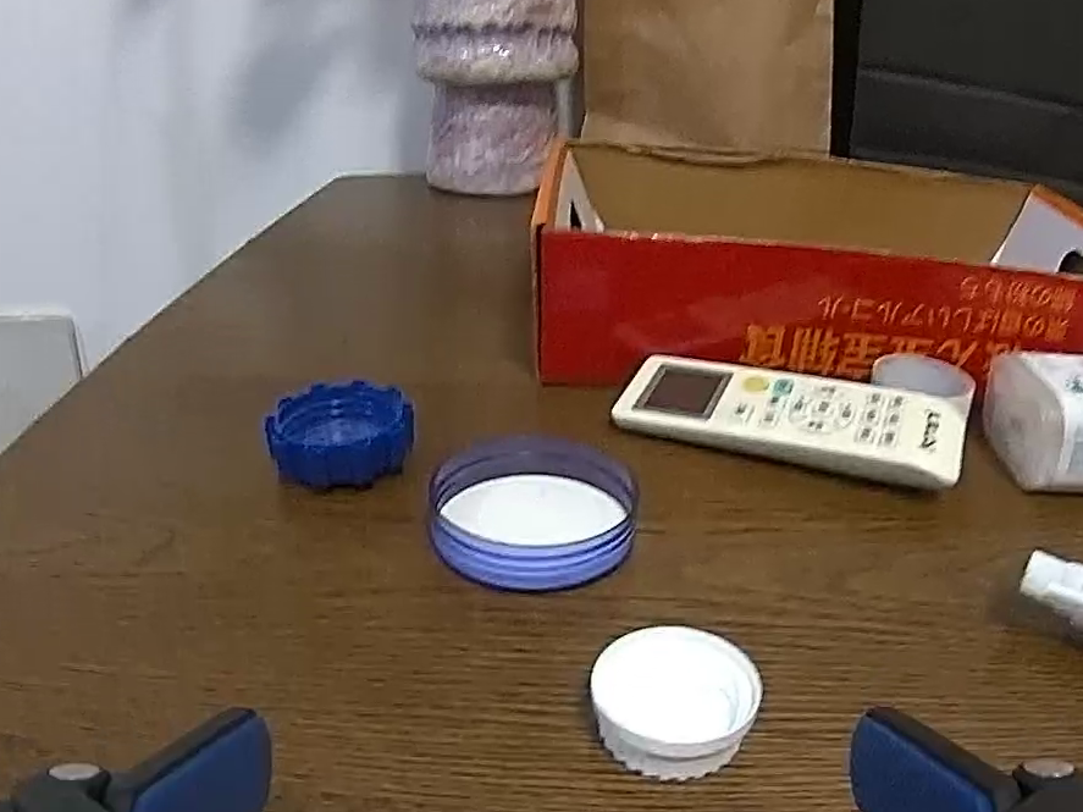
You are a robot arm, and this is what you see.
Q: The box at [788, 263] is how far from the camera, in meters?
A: 0.354 m
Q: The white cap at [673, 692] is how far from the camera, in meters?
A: 0.212 m
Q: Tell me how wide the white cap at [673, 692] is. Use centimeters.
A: 4.0 cm
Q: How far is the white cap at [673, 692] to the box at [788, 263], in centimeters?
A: 21.0 cm
